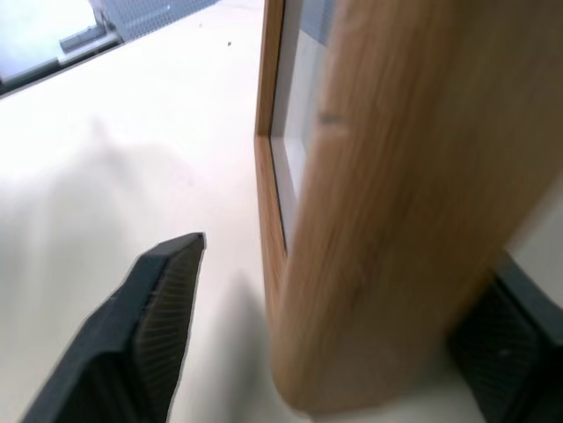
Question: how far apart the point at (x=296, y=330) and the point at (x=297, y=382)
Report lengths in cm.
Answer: 1.8 cm

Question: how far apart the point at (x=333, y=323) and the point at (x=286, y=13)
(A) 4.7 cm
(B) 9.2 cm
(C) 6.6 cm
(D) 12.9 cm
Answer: D

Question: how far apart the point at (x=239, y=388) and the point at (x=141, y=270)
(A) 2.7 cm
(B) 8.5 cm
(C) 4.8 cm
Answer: C

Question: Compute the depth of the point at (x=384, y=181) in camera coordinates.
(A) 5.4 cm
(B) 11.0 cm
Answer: A

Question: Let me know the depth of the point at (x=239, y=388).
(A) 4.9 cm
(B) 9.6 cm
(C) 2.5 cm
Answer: B

